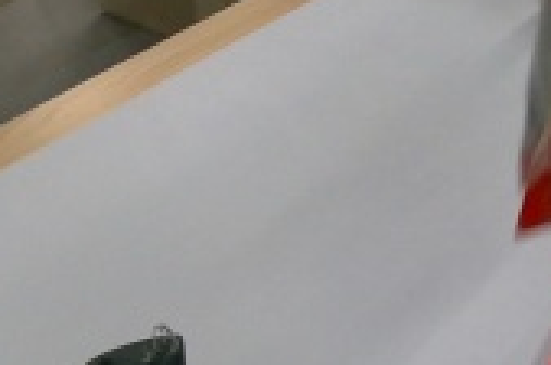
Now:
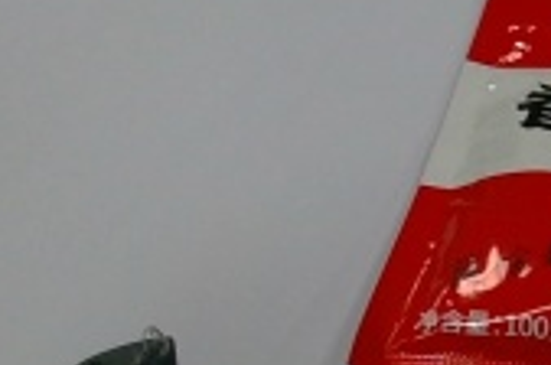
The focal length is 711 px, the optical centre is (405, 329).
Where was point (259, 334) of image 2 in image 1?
out of view
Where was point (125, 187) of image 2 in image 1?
[361, 276]
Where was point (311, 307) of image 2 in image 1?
out of view
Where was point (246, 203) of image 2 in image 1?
[449, 295]
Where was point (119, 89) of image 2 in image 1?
[349, 210]
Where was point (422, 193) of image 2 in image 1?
out of view
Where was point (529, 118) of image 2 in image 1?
out of view
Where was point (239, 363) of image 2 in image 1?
out of view
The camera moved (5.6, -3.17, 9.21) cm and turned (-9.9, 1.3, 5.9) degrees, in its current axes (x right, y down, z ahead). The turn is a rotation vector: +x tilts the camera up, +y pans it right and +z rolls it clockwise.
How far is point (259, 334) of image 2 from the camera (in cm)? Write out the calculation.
In image 1: out of view, so can't triangulate
Depth by eye ≈ 18.9 cm
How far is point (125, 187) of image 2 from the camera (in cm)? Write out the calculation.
In image 1: (361, 276)
Lens distortion: small
Without the rotation = (361, 276) rotated by (9.9, -1.3, -5.9) degrees = (331, 155)
Shift in x = 331 - 125 = 206 px
Pixels from centre = 331 - 405 = -74 px
Depth = (focal length * move right - pixels from centre * move ahead) / shift = (711 * 5.6 - (-74) * 9.21) / 206 = (3981.6 - (-681.54)) / 206 = 4663.14 / 206 = 22.6 cm
